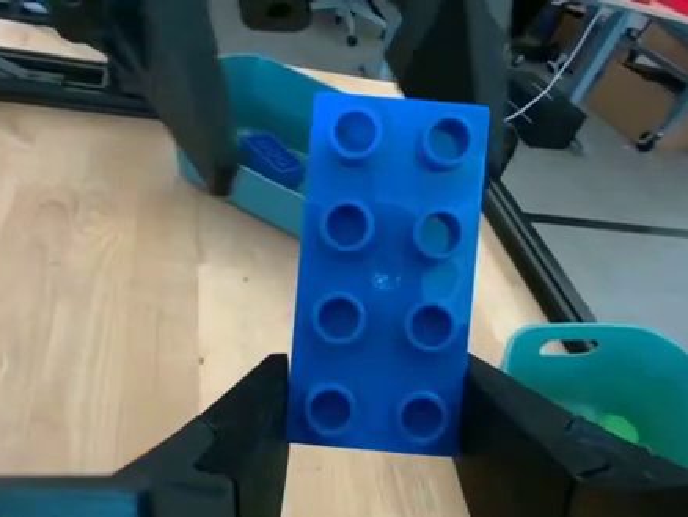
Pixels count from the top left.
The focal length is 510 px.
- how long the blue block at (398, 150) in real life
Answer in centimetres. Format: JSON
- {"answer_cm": 6.2}
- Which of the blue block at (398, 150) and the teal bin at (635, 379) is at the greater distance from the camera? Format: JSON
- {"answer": "teal bin"}
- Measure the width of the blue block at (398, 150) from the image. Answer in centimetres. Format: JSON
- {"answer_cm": 3.0}
